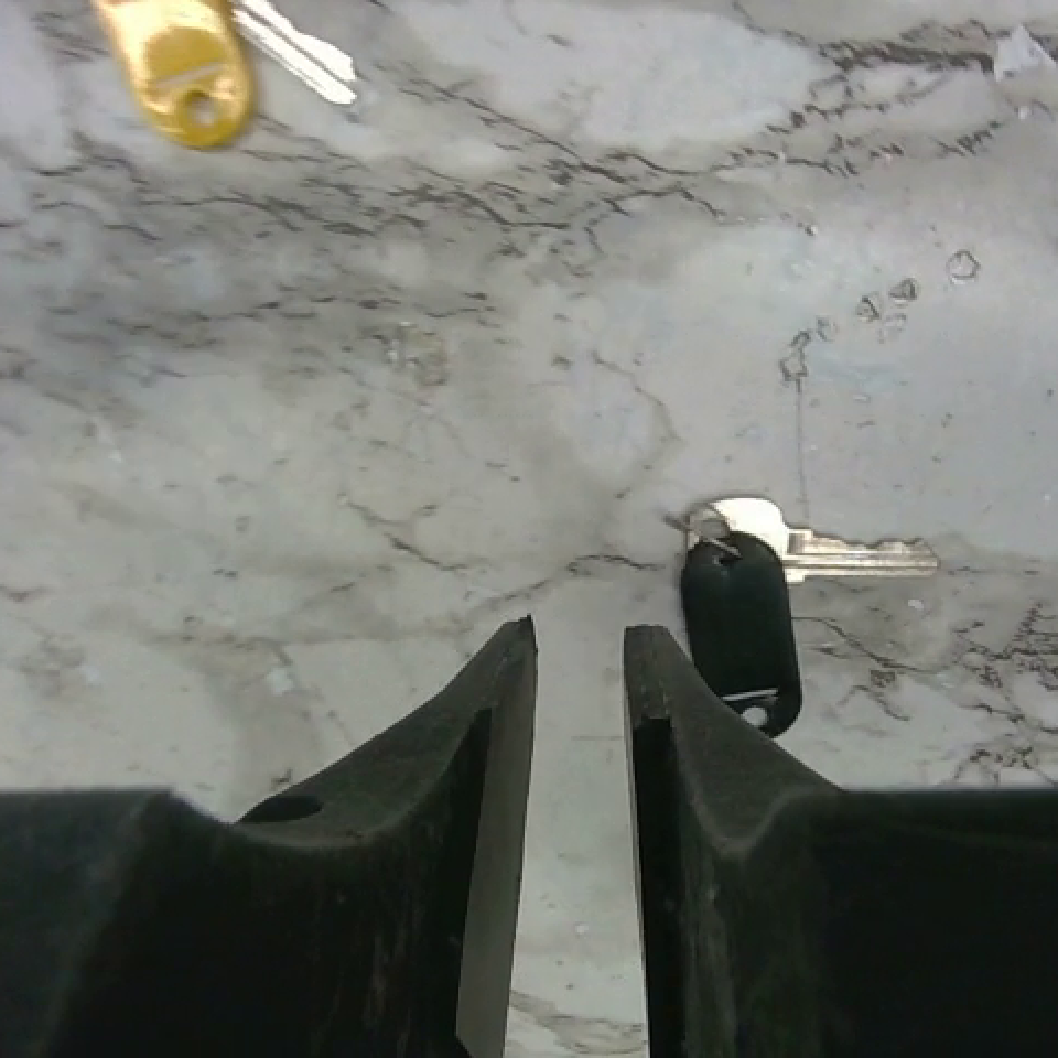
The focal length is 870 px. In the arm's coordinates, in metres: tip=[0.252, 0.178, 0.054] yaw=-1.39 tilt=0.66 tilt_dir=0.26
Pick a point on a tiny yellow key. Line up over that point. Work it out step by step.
Tiny yellow key: pixel (181, 54)
Going straight down, the gripper lands at: (594, 581)
Error right in the image ≈ -0.072 m
Error up in the image ≈ 0.102 m
Image right, in the arm's axes = (cos(yaw), sin(yaw)) = (cos(-1.39), sin(-1.39)) = (0.180, -0.984)
Image up, in the arm's axes = (-sin(yaw), cos(yaw)) = (0.984, 0.180)
Move = error right × image right + error up × image up = -0.072 × (0.180, -0.984) + 0.102 × (0.984, 0.180) = (0.087, 0.089) m
Target = tip + move = (0.252, 0.178) + (0.087, 0.089) = (0.339, 0.267) m
Distance to move = √(0.087² + 0.089²) = 0.124 m
Lined up already (within 0.02 m)? 0.124 ≥ 0.02, so no
